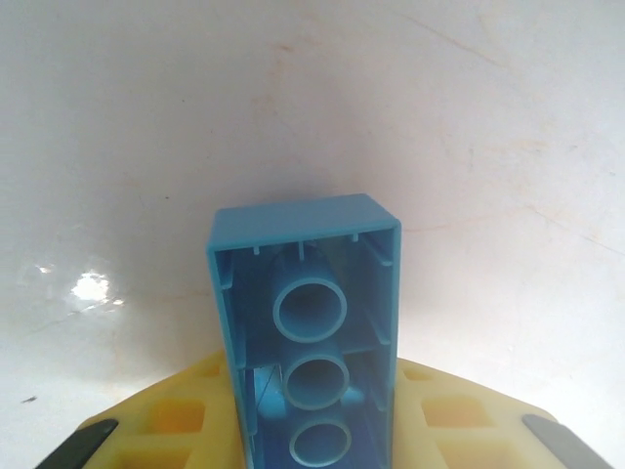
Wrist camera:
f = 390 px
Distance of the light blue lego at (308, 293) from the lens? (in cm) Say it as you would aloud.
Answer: Eight centimetres
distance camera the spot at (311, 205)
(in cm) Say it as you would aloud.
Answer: Seven centimetres
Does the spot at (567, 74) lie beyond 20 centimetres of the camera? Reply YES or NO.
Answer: NO
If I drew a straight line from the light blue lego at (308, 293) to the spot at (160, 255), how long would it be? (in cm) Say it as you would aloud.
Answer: Four centimetres
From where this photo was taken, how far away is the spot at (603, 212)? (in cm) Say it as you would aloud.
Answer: Eleven centimetres
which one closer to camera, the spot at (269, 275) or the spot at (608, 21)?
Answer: The spot at (269, 275)
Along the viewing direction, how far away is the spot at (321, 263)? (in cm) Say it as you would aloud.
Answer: Seven centimetres
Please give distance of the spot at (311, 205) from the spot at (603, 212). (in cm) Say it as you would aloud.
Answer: Ten centimetres
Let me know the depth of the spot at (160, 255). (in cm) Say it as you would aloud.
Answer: Nine centimetres
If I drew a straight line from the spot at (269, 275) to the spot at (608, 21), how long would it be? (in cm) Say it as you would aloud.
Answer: Ten centimetres
